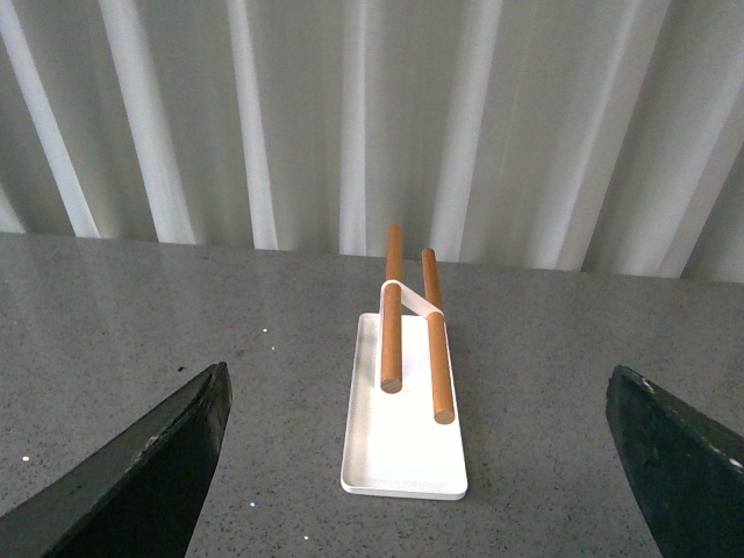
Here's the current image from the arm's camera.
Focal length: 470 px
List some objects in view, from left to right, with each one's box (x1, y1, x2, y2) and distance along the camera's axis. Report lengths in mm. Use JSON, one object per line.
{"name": "white curtain", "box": [0, 0, 744, 281], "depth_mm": 612}
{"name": "white rectangular tray", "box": [341, 314, 467, 500], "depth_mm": 420}
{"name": "brown wooden stick", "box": [381, 224, 402, 393], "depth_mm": 349}
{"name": "brown wooden stick", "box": [422, 248, 455, 424], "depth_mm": 313}

